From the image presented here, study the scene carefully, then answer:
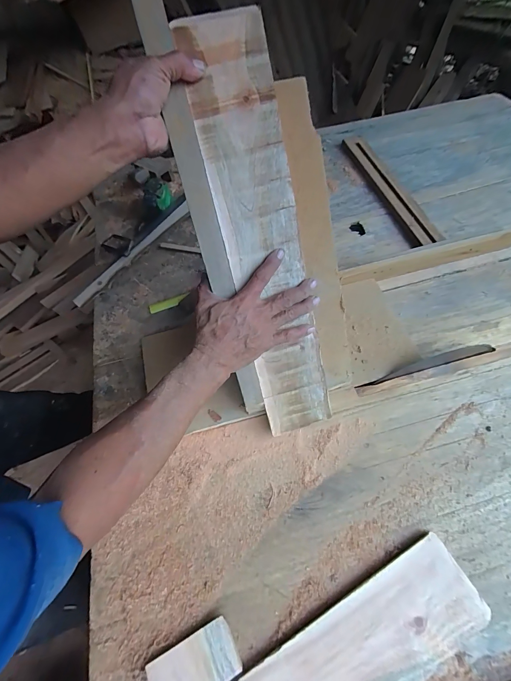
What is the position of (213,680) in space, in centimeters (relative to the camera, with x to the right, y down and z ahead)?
(-4.9, 39.3, 34.6)

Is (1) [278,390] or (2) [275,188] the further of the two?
(1) [278,390]

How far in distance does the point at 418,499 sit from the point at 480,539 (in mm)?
86

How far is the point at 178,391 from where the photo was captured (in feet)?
1.097

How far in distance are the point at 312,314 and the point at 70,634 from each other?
1192 millimetres

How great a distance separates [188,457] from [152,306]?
1.038 feet

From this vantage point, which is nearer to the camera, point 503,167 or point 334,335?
point 334,335

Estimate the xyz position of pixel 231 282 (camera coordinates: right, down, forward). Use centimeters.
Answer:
(-3.2, -7.5, 39.1)

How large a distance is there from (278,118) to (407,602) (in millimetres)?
607

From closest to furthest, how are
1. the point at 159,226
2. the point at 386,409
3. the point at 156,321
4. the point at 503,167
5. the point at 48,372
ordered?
the point at 386,409
the point at 156,321
the point at 159,226
the point at 503,167
the point at 48,372

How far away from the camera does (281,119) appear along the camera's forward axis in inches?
13.82

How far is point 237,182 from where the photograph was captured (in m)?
0.364

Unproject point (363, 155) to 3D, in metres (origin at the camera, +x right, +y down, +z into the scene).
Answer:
(0.299, -0.509, 0.826)

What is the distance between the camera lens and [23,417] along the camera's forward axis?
0.666 m

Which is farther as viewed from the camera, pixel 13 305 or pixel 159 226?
pixel 13 305

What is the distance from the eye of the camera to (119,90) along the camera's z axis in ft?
0.957

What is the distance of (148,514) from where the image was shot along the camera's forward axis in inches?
17.45

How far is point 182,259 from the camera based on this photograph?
0.695 metres

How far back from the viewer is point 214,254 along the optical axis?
38.5cm

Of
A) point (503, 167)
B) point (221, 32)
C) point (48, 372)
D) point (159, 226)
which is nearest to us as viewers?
point (221, 32)

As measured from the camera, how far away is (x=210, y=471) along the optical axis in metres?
0.465

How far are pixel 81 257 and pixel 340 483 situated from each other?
4.357 feet

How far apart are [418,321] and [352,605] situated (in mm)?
462
